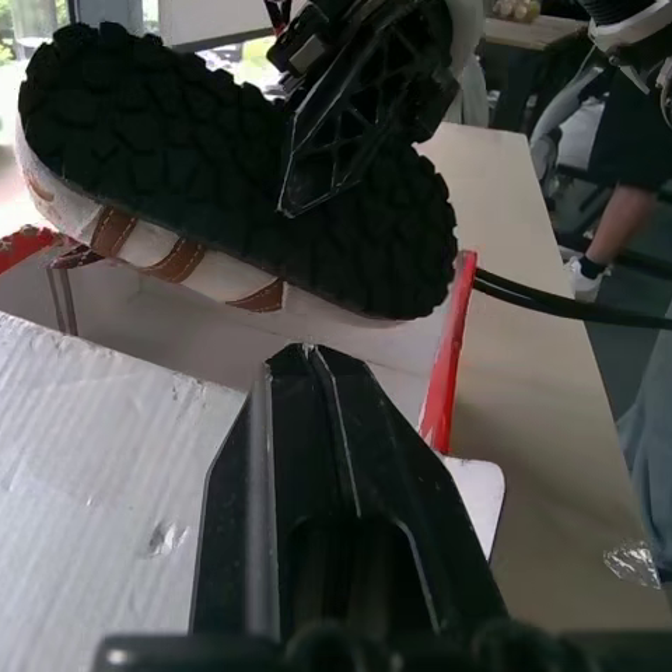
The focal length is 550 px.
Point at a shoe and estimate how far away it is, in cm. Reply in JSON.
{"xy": [151, 133], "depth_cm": 15.2}
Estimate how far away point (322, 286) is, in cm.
16.2
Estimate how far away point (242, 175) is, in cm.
15.7
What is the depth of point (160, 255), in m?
0.160
